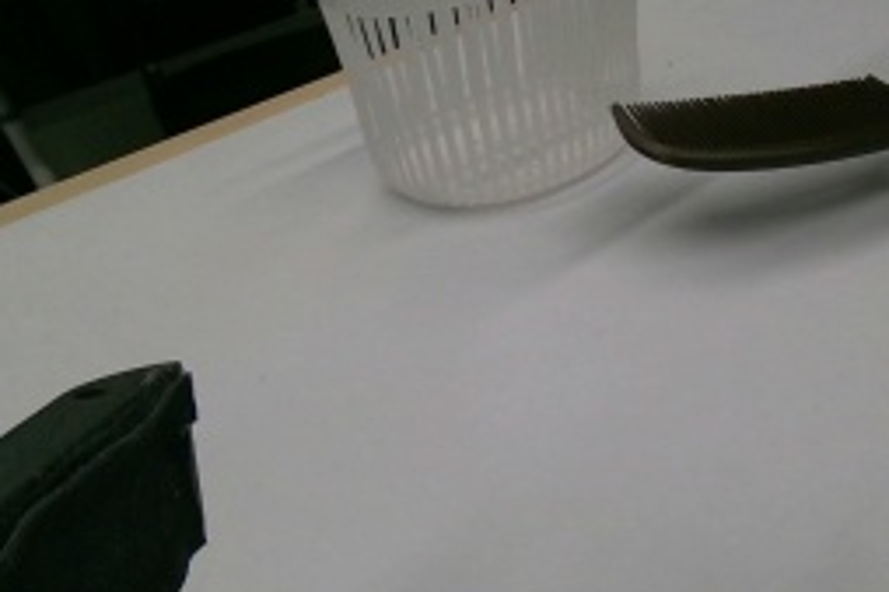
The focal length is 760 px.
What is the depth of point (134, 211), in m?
0.37
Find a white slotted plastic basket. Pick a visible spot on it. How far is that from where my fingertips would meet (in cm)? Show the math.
Where the fingertips would meet: pixel (582, 402), depth ≈ 11.2 cm
White slotted plastic basket: pixel (484, 50), depth ≈ 27.9 cm
Ahead = object depth − fingertip depth = 27.9 − 11.2 = 16.7 cm
Right of the fingertips ≈ -2.1 cm
Down from the fingertips ≈ -12.7 cm
Straight-line distance = √(ahead² + right² + down²) = √(16.7² + (-2.1)² + (-12.7)²) = 21.1 cm
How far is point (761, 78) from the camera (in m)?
0.39
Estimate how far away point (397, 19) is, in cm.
27.3
